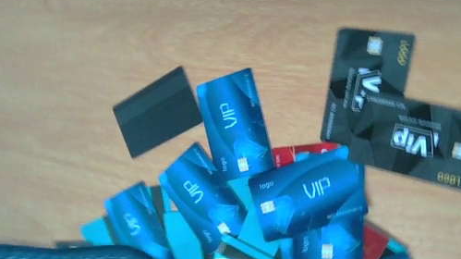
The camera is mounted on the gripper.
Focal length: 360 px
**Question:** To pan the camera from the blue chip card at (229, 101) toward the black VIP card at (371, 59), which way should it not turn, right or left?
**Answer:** Left.

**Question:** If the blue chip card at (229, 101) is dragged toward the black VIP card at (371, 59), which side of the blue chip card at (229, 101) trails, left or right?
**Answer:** Left.

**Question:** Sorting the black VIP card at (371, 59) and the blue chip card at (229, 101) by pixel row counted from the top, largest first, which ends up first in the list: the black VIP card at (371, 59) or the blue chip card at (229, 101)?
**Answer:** The blue chip card.

